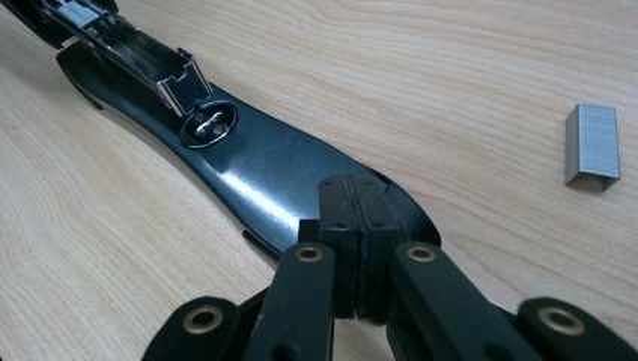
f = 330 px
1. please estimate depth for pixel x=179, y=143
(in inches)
6 in
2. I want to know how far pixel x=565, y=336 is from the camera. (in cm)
5 cm
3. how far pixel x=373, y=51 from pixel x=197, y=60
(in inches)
4 in
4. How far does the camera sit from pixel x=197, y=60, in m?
0.20 m
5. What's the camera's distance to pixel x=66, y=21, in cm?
17 cm
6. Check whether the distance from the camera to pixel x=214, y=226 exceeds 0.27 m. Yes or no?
No
